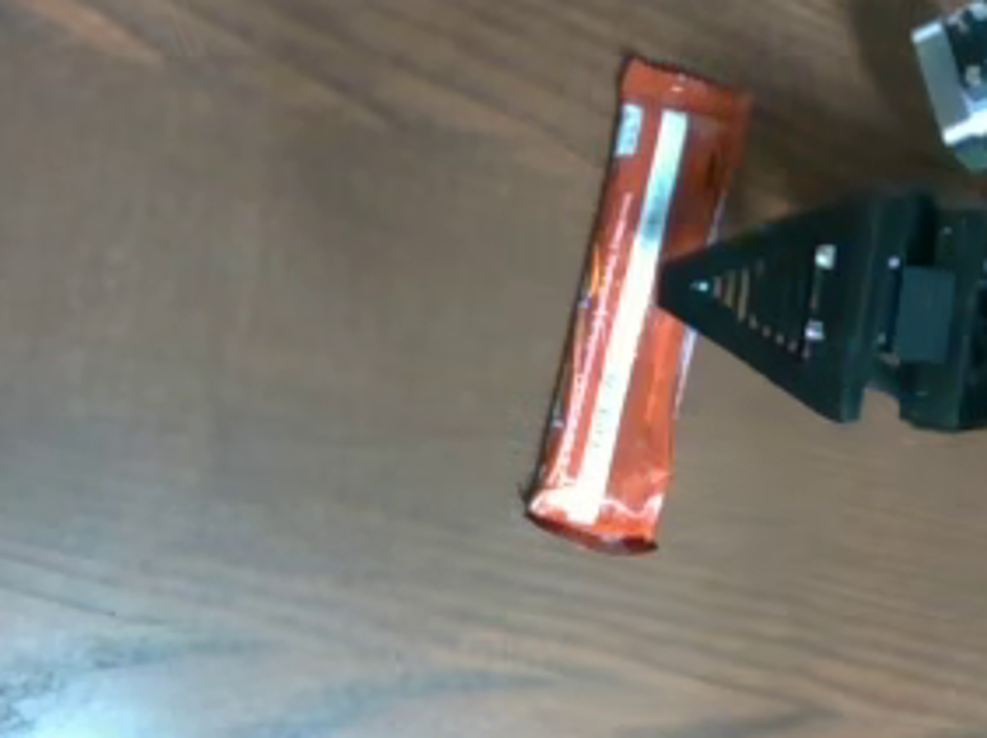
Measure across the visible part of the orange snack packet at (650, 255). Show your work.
Real span ~ 17.9 cm
Opposite edges: (586, 542), (690, 78)
Span in the image = sqrt((690 - 586)**2 + (542 - 78)**2) = 476 px
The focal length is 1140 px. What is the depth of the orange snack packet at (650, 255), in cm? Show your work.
Depth = focal length * real span / span in the image = 1140 * 17.9 / 476 = 42.9 cm
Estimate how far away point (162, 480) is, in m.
0.374
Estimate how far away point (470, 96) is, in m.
0.404
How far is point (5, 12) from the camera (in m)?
0.357
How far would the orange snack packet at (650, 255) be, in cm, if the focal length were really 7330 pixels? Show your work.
Depth = focal length * real span / span in the image = 7330 * 17.9 / 476 = 275.6 cm
